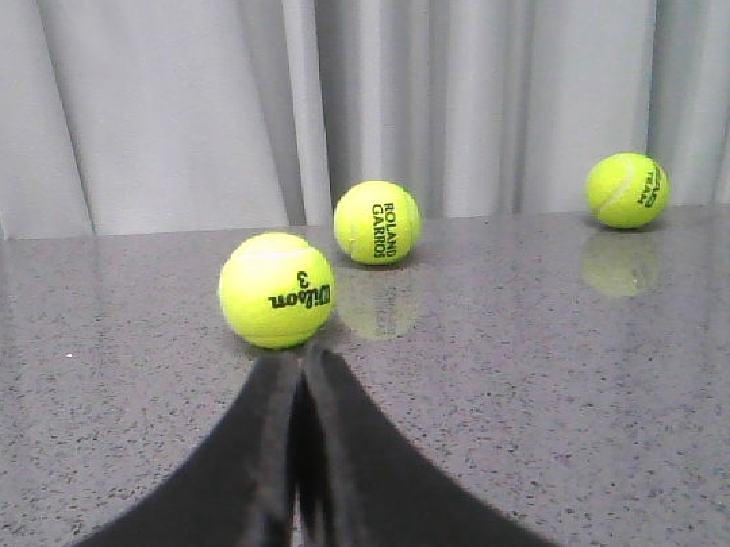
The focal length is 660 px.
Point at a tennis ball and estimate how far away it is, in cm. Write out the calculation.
Pixel: (277, 288)
Edges: (229, 256), (320, 324)
Span in the image = sqrt((320 - 229)^2 + (324 - 256)^2) = 114 px
Actual span ≈ 6.6 cm
Depth = focal length * actual span / span in the image = 660 * 6.6 / 114 = 38.2 cm
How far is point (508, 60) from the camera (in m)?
0.64
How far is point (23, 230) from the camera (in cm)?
68.4
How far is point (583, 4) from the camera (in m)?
0.61
